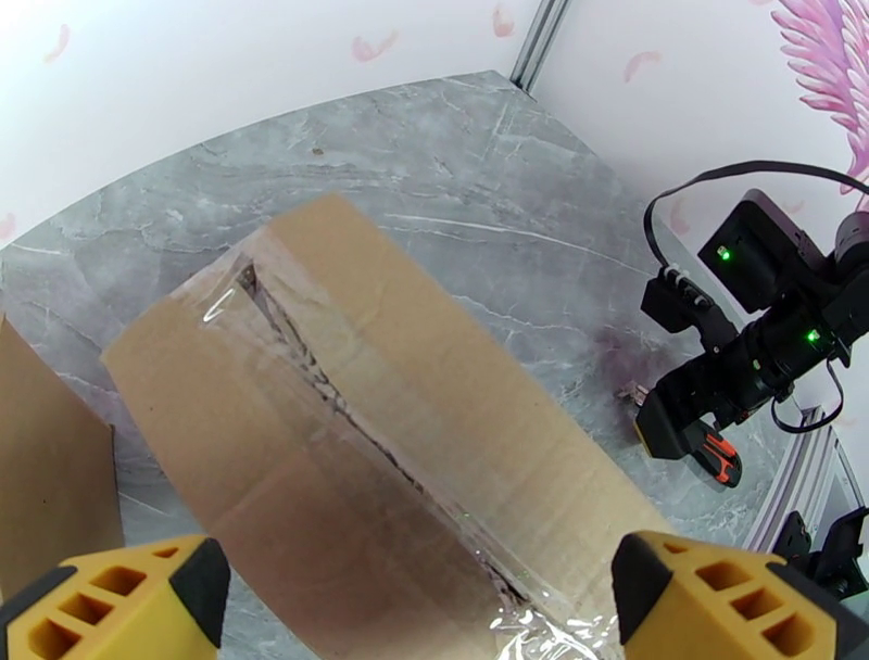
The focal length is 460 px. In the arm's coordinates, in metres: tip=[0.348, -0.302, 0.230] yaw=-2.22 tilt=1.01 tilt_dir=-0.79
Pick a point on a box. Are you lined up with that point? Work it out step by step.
Box: pixel (393, 484)
Where the gripper would land if it went straight down: (395, 566)
Offset right in the image ≈ -0.001 m
Offset up in the image ≈ 0.027 m
Image right, in the arm's axes = (cos(yaw), sin(yaw)) = (cos(-2.22), sin(-2.22)) = (-0.605, -0.797)
Image up, in the arm's axes = (-sin(yaw), cos(yaw)) = (0.797, -0.605)
Move = offset right × image right + offset up × image up = -0.001 × (-0.605, -0.797) + 0.027 × (0.797, -0.605) = (0.022, -0.016) m
Goal = tip + move = (0.348, -0.302) + (0.022, -0.016) = (0.370, -0.318) m
Length of the move = √(0.022² + (-0.016)²) = 0.027 m
Lined up (within 0.02 m)? 0.027 ≥ 0.02, so no
